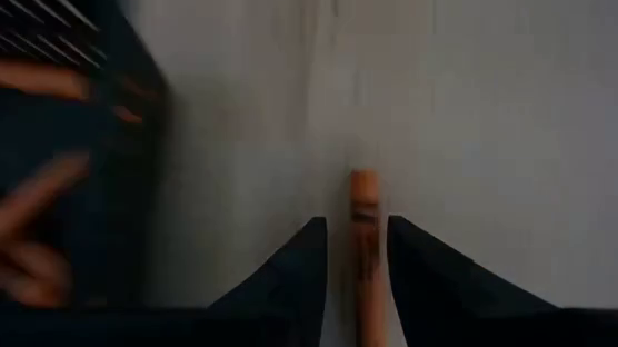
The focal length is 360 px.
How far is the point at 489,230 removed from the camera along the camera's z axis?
0.112m

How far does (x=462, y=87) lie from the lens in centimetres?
11.3

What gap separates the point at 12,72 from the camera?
11.7cm

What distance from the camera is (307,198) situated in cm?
11.6

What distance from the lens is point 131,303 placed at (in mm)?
113

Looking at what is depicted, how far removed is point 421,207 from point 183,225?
3.02 inches

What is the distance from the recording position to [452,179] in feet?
0.371

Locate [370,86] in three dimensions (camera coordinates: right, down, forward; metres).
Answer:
(0.020, -0.028, 0.115)

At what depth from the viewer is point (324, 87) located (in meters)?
0.116

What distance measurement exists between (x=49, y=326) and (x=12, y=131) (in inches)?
4.46

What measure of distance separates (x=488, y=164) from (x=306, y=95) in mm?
62

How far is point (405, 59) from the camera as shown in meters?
0.114

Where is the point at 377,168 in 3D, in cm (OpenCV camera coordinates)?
(2.2, -0.2, 11.5)

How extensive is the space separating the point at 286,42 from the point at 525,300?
3.82 inches

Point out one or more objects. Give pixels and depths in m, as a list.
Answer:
- thin orange crayon stick (365, 243): 0.109 m
